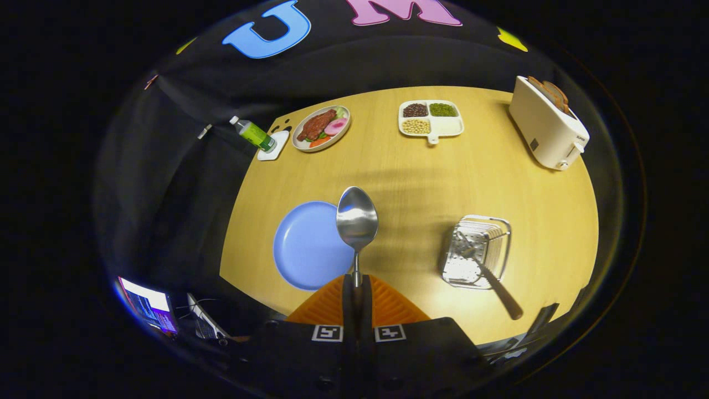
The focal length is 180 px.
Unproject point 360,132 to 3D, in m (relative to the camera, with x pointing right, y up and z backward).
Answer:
(0.004, 0.237, -0.467)

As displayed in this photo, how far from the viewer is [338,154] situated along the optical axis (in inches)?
18.12

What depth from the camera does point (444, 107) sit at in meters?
0.372

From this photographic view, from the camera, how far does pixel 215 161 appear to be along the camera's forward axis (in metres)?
0.776

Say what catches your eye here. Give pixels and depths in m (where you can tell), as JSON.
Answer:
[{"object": "blue plate", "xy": [307, 246], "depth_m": 0.378}, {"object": "wooden table", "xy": [421, 177], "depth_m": 0.343}, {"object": "wire cutlery holder", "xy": [477, 250]}, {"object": "toaster", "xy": [548, 124]}, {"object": "bottle", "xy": [253, 134], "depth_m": 0.508}]

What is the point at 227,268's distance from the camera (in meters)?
0.478

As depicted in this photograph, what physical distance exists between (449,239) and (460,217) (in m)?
0.048

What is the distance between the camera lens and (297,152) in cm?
53.7

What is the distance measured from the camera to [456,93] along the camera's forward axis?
0.396 m

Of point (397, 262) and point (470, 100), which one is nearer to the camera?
point (397, 262)

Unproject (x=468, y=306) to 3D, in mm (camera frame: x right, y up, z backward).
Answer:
(181, -190, -216)

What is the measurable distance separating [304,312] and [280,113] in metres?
0.963

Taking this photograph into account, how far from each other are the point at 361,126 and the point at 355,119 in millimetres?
55

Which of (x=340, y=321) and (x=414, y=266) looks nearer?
(x=340, y=321)

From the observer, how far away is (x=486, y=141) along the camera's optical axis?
30.9 centimetres

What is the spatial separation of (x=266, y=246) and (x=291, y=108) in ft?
2.359

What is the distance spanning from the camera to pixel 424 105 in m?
0.407

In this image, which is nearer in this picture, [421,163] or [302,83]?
[421,163]
